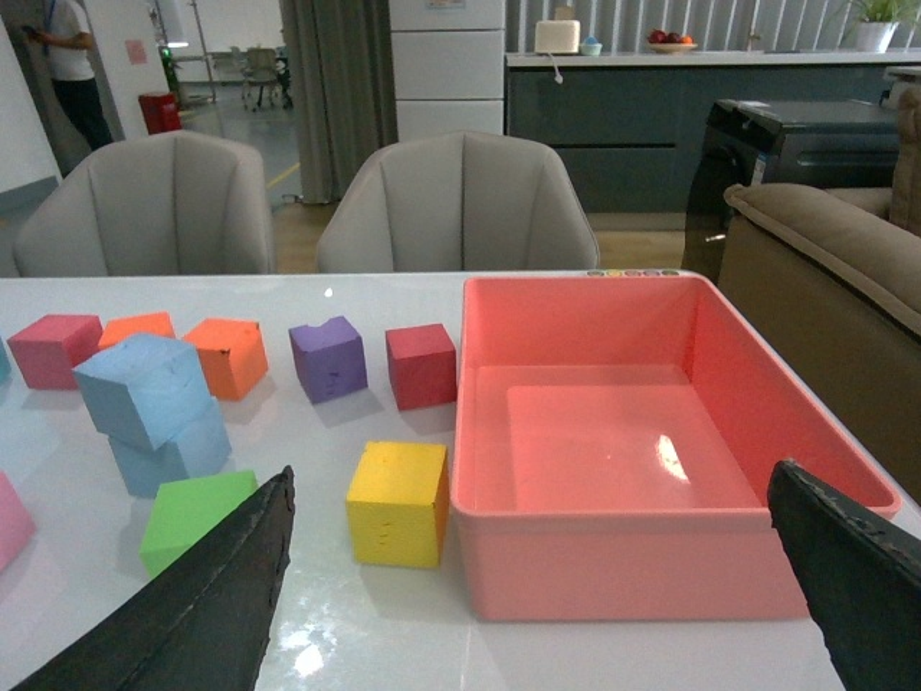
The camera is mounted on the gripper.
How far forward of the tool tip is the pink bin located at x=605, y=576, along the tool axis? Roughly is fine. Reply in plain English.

Looks like 6 inches.

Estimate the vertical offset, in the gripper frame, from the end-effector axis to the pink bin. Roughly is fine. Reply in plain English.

Roughly 8 inches down.

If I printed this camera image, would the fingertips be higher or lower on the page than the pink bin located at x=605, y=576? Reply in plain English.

The fingertips are higher in the camera image.

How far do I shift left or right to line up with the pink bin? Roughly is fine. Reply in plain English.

Around 3 inches to the right.

